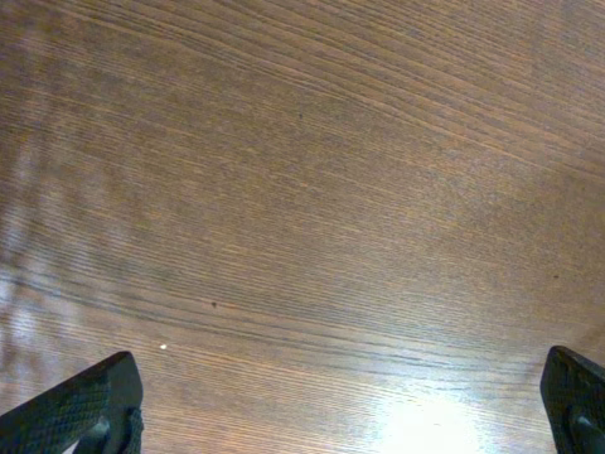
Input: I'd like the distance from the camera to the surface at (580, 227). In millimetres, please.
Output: 266 mm.
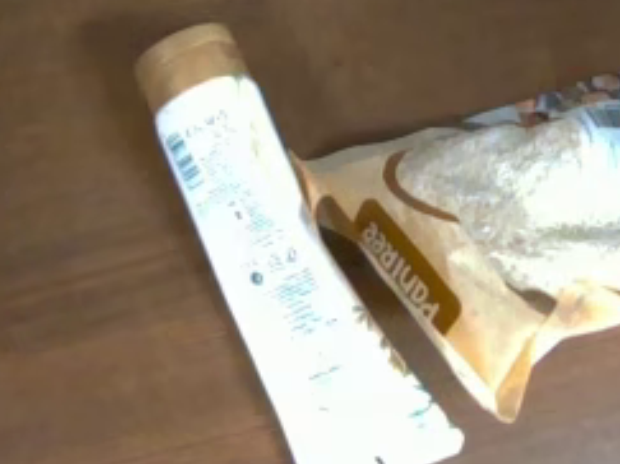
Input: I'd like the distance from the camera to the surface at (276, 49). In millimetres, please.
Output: 412 mm.
